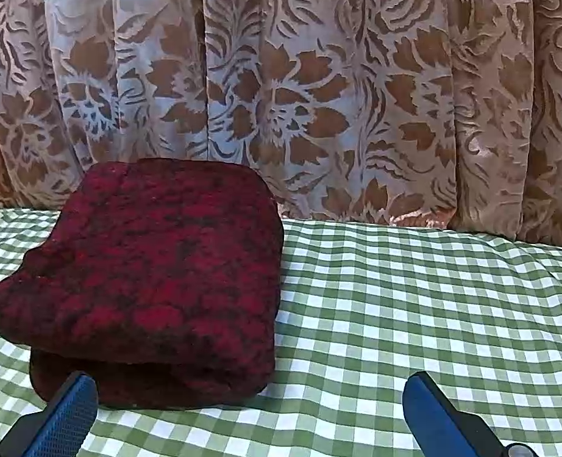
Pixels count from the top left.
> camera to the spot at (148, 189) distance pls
33.3 centimetres
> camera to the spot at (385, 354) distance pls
30.6 centimetres
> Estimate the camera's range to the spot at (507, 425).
22.7 centimetres
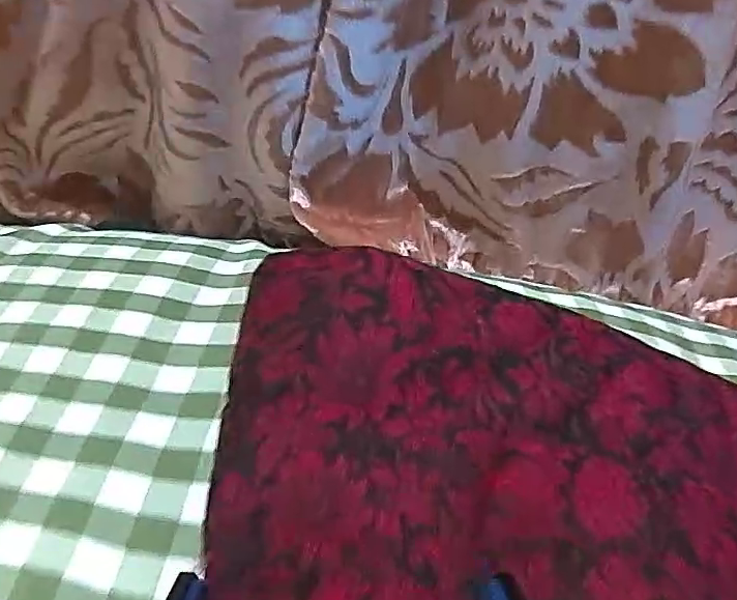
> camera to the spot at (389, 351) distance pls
17.2 centimetres
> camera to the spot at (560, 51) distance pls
29.2 centimetres
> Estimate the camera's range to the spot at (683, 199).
34.8 centimetres
